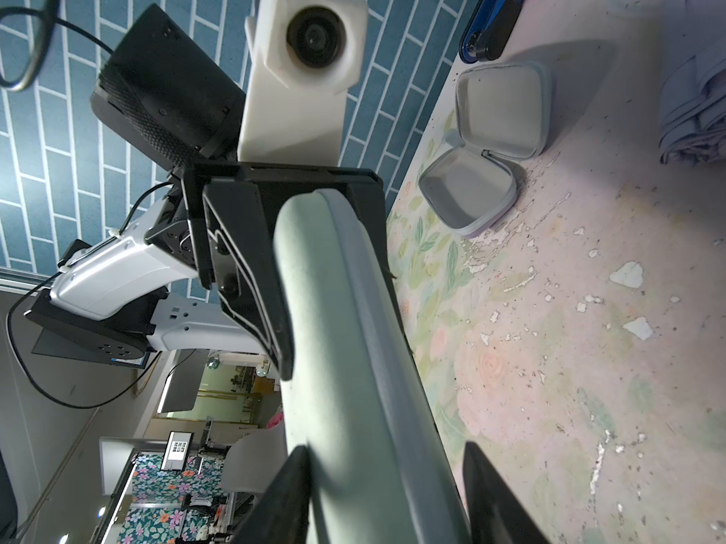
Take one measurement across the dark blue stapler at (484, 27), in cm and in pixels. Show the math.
True size ≈ 6.3 cm
Opposite edges: (469, 20), (509, 38)
Apparent size = √((509 - 469)² + (38 - 20)²) = 44 px
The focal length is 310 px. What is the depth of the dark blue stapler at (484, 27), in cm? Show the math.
Depth = focal length × true size / apparent size = 310 × 6.3 / 44 = 44.4 cm
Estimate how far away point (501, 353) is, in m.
0.302
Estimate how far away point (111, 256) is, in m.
0.296
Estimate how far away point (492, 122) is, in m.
0.390
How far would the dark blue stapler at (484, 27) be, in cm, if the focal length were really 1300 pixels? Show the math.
Depth = focal length × true size / apparent size = 1300 × 6.3 / 44 = 186.1 cm
